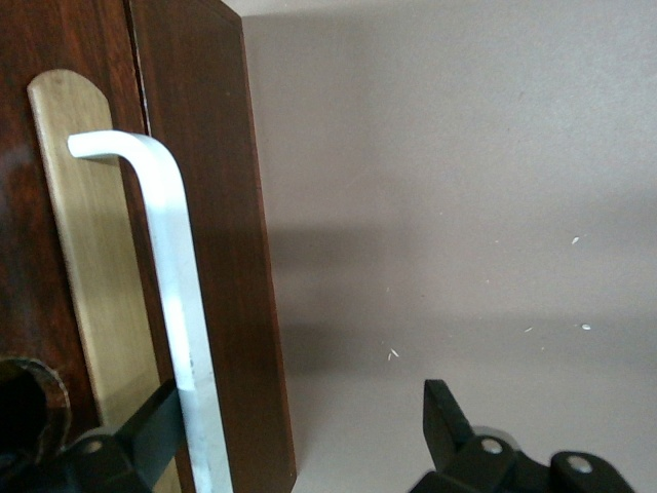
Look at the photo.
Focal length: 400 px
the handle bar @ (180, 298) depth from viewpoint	0.130 m
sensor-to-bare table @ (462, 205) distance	0.250 m
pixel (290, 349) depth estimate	0.301 m
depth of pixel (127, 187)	0.154 m
